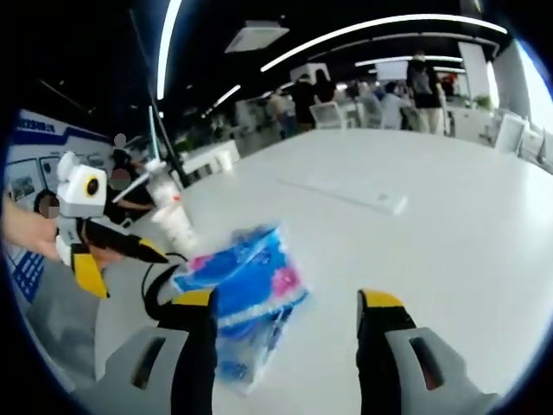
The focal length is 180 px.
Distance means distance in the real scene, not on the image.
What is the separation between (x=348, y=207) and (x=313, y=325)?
0.649 feet

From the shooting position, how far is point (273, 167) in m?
0.586

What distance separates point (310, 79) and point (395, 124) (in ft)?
5.636

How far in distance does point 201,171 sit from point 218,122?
106.70 inches

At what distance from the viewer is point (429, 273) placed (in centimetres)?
14.1

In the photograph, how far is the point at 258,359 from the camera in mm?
117

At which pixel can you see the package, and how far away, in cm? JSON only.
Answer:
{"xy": [242, 290], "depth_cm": 17.3}

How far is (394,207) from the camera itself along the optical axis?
0.248 m

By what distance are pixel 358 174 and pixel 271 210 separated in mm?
206

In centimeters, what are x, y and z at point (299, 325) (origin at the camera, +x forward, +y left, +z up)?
(14.8, -1.3, -10.7)

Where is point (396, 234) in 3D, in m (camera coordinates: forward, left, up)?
(0.205, -0.143, -0.030)

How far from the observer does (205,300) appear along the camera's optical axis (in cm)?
8.5

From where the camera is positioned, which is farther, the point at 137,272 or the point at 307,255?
the point at 137,272

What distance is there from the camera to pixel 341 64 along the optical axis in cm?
292.4

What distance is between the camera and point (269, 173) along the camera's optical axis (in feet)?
1.764

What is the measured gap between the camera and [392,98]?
193.1cm

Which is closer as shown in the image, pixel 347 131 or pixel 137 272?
pixel 137 272

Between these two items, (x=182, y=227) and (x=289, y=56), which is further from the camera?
(x=289, y=56)
